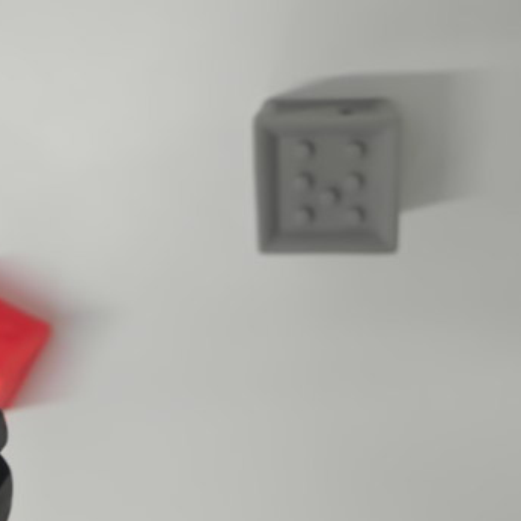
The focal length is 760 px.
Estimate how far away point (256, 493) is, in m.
0.390
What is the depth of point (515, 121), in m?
0.333
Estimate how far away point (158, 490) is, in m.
0.390
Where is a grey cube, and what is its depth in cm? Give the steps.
Pixel: (326, 154)
Endpoints: (256, 176), (396, 176)
Apparent span = 396 - 256 = 140 px
Actual span: about 5.3 cm
Distance from the camera = focal length * actual span / apparent span = 760 * 5.3 / 140 = 28.8 cm
